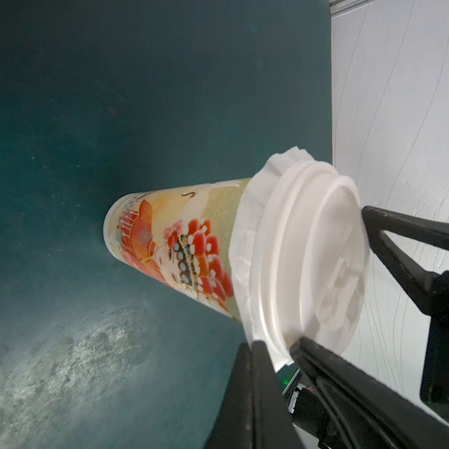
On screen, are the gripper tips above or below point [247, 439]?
Above.
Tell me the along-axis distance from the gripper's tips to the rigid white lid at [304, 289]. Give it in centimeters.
Approximately 1 cm.
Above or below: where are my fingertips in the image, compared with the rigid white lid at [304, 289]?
Below.
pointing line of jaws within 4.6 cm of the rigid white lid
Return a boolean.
True
